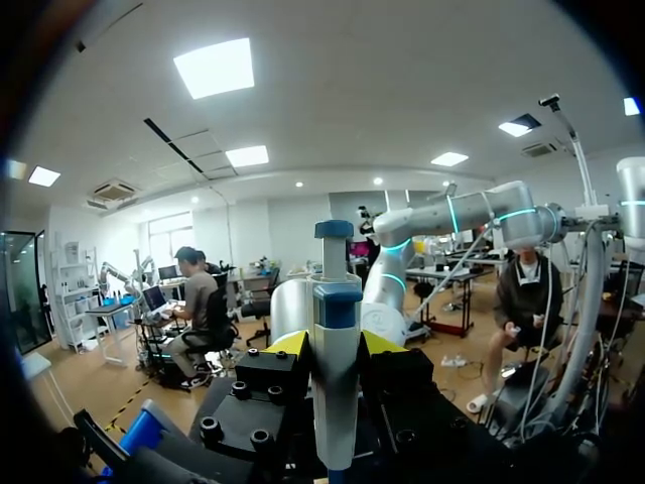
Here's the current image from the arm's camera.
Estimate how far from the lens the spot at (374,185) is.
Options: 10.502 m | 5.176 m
5.176 m
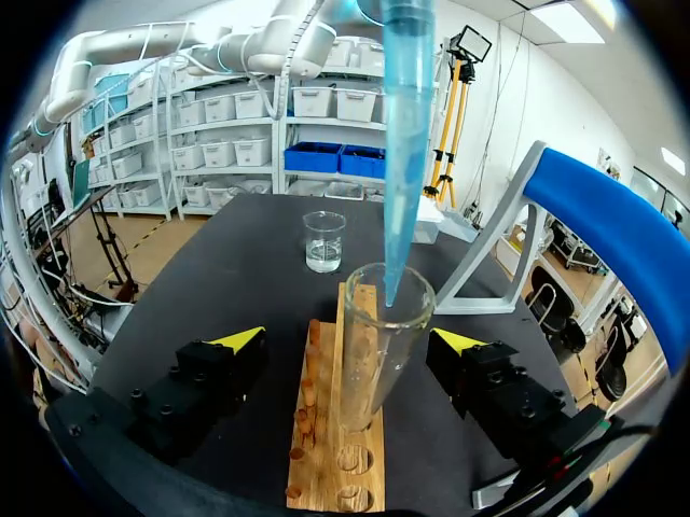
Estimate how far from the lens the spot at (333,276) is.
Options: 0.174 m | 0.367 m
0.367 m
